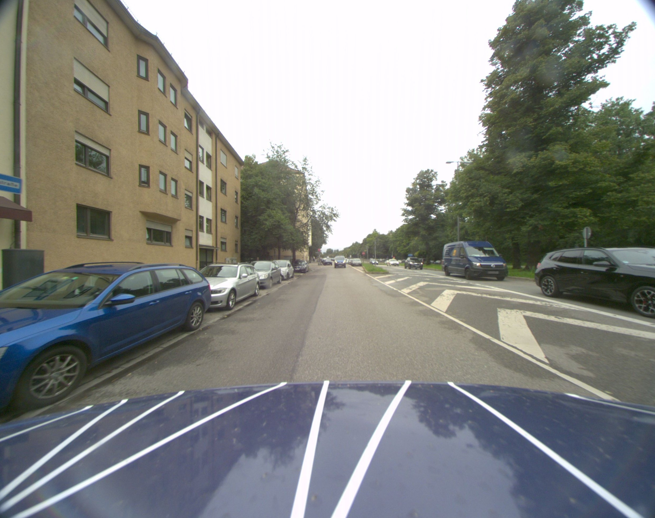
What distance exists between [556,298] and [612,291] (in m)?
2.89

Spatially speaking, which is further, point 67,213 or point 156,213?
point 156,213

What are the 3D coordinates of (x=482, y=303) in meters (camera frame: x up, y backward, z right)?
(-1.52, -8.19, 5.26)

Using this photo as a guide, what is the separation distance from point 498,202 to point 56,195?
77.7 feet

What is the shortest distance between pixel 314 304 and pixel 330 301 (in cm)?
81

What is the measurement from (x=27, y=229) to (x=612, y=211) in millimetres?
30002

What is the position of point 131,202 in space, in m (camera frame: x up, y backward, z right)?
(2.77, -11.85, -9.59)

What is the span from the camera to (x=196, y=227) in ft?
59.3

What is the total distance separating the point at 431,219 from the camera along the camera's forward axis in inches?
1505

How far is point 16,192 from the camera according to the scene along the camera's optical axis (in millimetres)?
4342

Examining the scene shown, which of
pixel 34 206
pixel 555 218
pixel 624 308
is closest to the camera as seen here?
pixel 624 308

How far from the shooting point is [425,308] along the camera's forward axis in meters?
7.67

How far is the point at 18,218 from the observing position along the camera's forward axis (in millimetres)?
6734

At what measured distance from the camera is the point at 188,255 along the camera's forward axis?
16.9 metres

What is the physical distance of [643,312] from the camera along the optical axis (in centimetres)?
550

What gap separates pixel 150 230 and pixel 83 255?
412 centimetres

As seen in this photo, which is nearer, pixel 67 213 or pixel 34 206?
pixel 34 206

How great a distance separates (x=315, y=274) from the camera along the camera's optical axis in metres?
25.5

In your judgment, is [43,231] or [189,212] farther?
[189,212]

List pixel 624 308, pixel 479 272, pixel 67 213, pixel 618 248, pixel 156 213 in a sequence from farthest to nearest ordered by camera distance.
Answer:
pixel 618 248, pixel 479 272, pixel 156 213, pixel 67 213, pixel 624 308

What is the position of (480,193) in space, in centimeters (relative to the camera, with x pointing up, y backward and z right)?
(490, -1825, 1154)

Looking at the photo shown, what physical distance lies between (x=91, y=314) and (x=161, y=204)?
12.3 m

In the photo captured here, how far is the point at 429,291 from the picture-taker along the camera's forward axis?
35.8 feet
